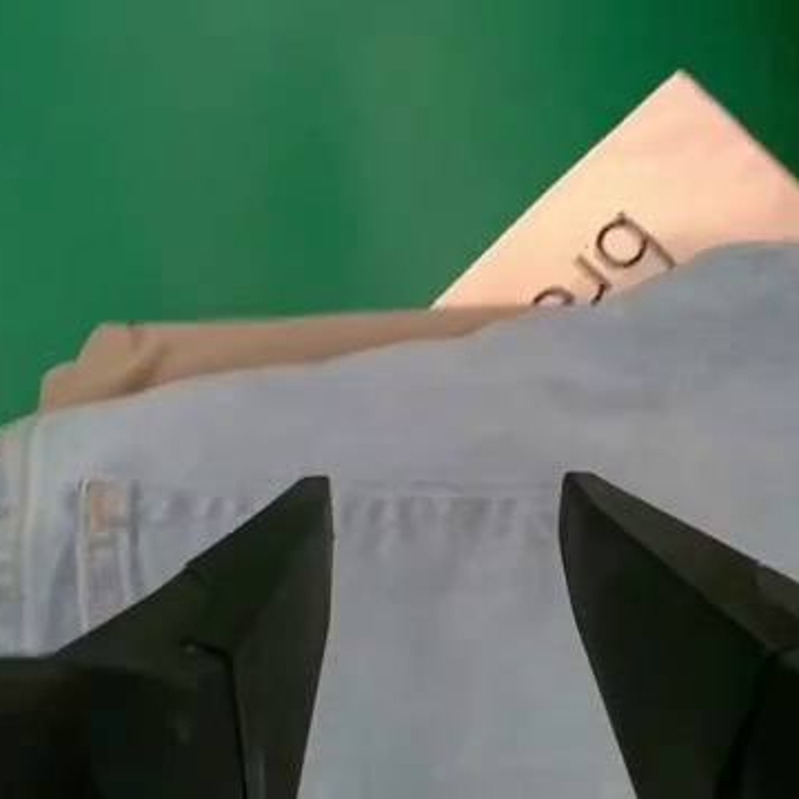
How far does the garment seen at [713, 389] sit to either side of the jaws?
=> Looks like 100 mm to the right.
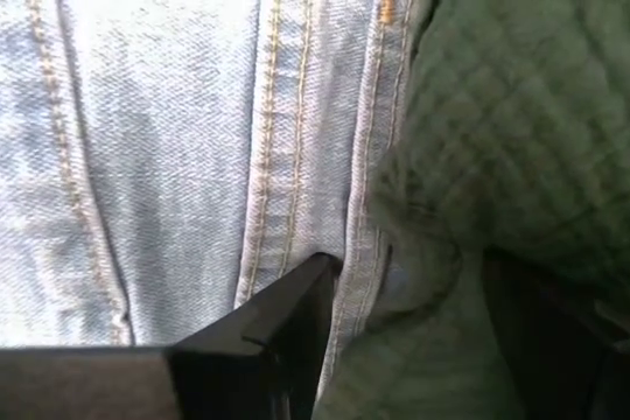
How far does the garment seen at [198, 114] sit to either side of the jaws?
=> Looks like 51 mm to the left.
